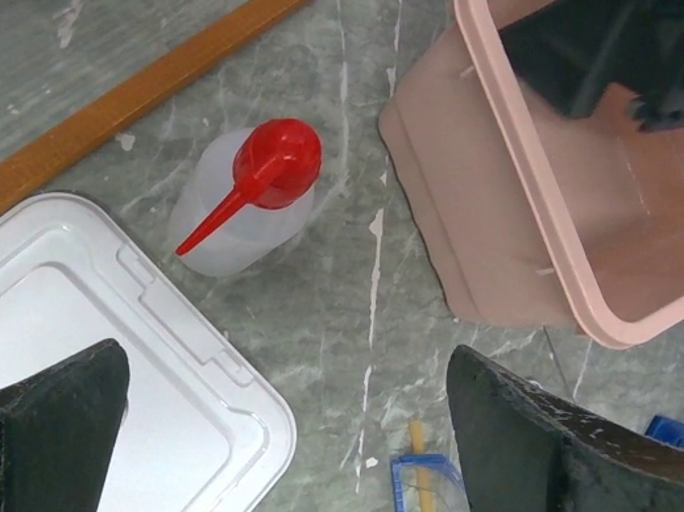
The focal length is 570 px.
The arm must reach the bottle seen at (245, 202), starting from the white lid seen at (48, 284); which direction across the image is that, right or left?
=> right
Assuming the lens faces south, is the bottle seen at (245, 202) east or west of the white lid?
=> west
